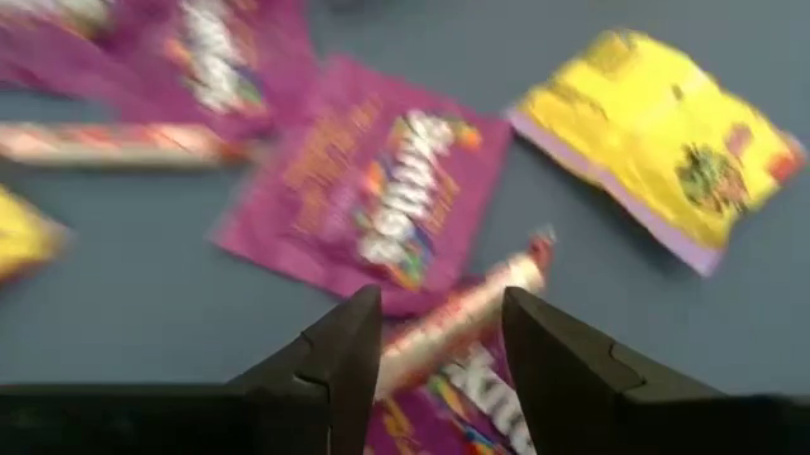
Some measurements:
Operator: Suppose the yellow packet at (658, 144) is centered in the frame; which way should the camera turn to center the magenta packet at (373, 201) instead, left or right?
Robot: Left
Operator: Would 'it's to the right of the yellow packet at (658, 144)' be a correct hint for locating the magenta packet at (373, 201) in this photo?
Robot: No
